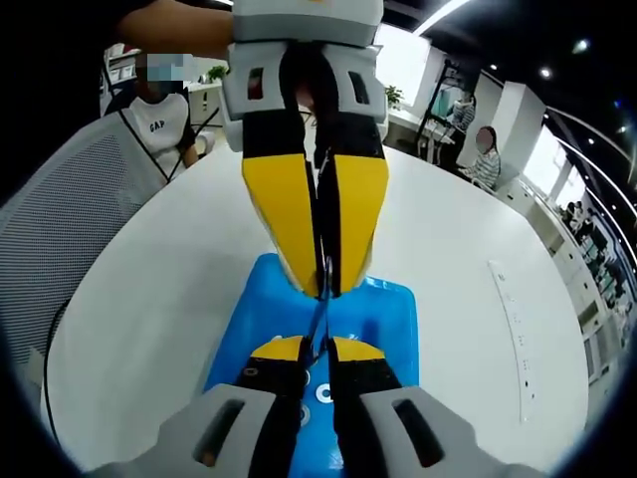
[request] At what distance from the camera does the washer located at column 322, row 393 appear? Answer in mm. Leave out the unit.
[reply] 128
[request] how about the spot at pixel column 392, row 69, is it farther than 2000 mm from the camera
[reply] yes
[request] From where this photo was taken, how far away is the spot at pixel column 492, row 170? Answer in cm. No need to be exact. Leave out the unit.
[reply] 131
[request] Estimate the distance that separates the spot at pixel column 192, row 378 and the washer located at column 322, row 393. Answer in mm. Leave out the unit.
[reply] 101
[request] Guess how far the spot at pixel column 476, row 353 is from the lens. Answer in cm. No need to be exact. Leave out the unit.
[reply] 17
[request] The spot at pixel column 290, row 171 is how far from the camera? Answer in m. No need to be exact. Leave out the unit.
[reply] 0.06
